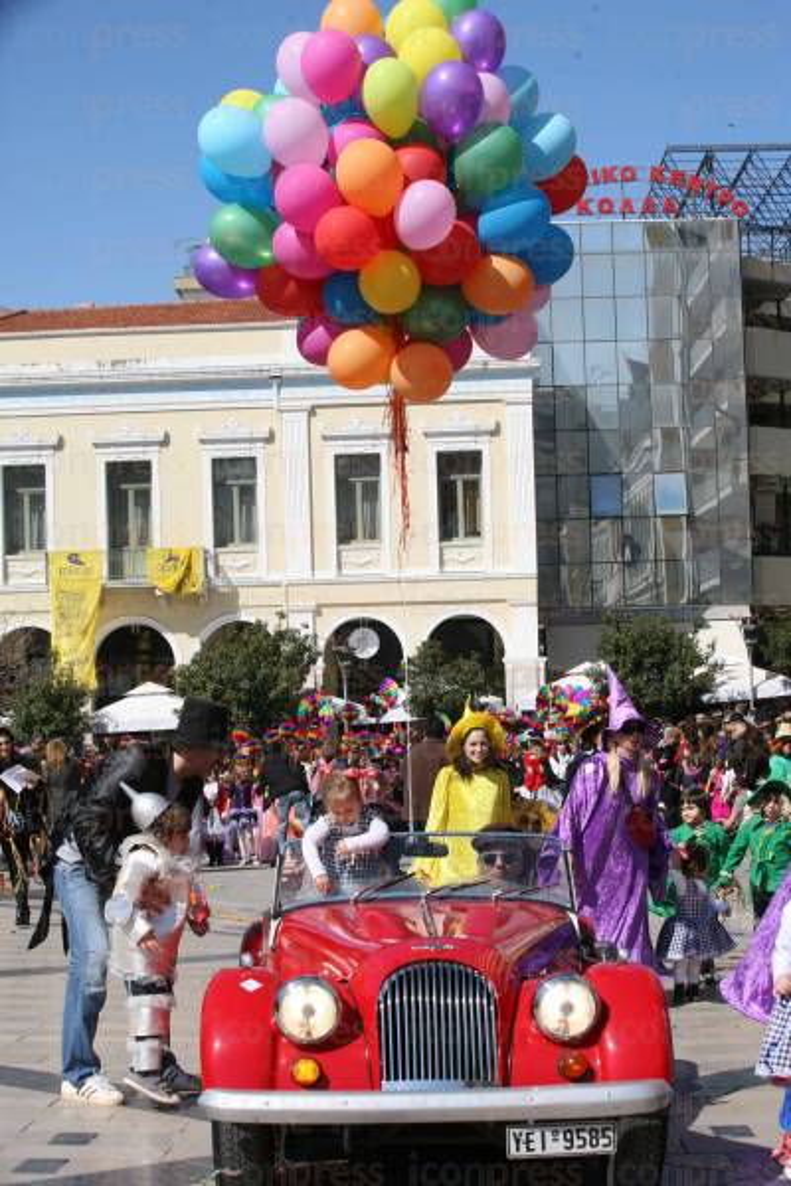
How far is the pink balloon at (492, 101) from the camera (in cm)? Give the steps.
Endpoints: (493, 73), (496, 123)
Real span ≈ 30.5 cm
Span in pixels = √((496 - 493)² + (123 - 73)²) = 50 px
Focal length ≈ 1900 px
Distance = focal length × real span / span in pixels = 1900 × 30.5 / 50 = 1159.0 cm
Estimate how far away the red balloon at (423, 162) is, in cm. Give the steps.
Endpoints: (399, 164), (444, 164)
Real span ≈ 27.1 cm
Span in pixels = 444 - 399 = 45 px
Distance = focal length × real span / span in pixels = 1900 × 27.1 / 45 = 1144.2 cm
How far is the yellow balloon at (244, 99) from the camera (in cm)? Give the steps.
Endpoints: (224, 94), (260, 102)
Real span ≈ 23.5 cm
Span in pixels = √((260 - 224)² + (102 - 94)²) = 37 px
Distance = focal length × real span / span in pixels = 1900 × 23.5 / 37 = 1206.8 cm
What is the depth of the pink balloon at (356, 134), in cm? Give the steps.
Endpoints: (329, 155), (379, 131)
Real span ≈ 33.8 cm
Span in pixels = √((379 - 329)² + (155 - 131)²) = 55 px
Distance = focal length × real span / span in pixels = 1900 × 33.8 / 55 = 1167.6 cm
